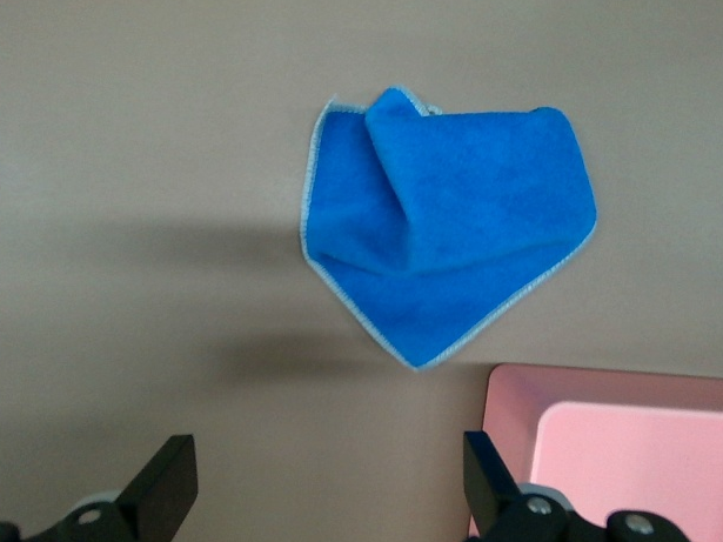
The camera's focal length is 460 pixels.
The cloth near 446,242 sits 11.5 inches from the camera.
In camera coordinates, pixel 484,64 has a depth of 12.7 inches.
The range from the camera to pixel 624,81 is 13.0 inches.
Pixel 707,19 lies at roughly 13.0 inches from the camera.
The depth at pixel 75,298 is 12.5 inches.
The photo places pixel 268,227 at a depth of 12.7 inches.
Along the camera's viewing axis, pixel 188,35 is 12.1 inches out.
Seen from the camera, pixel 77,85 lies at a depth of 12.0 inches.
